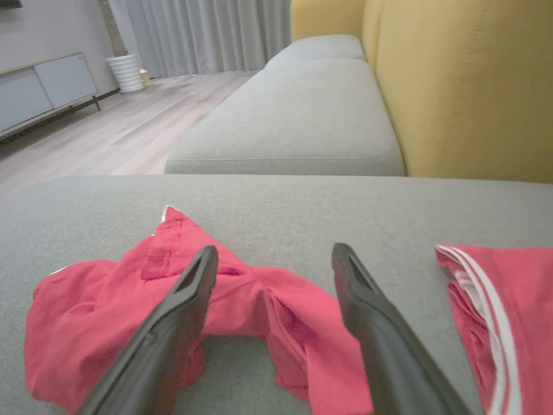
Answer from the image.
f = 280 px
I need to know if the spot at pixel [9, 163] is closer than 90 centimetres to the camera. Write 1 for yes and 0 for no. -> 0
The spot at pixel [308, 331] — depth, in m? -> around 0.179 metres
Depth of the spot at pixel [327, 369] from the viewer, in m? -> around 0.162 metres
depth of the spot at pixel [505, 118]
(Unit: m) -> around 0.444 metres
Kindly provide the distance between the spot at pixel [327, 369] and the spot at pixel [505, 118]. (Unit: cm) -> around 48.8 centimetres
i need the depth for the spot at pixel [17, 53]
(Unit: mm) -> around 2267 millimetres
